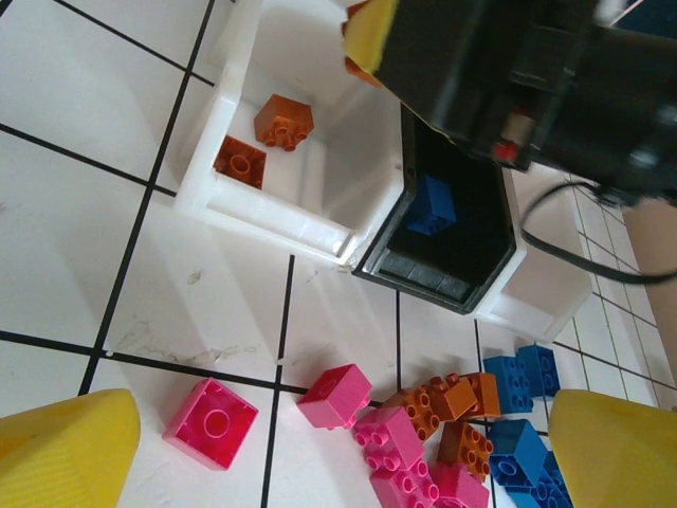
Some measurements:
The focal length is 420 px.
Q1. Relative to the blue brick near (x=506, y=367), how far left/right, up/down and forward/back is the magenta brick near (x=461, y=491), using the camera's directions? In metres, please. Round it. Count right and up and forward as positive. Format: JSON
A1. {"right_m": -0.07, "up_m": -0.05, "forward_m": -0.10}

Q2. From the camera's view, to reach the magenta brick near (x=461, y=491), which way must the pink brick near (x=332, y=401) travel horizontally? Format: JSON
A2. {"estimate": "right"}

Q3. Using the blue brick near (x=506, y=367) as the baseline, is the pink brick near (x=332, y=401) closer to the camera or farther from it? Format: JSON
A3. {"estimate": "closer"}

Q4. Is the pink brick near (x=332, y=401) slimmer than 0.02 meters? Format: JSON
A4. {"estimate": false}

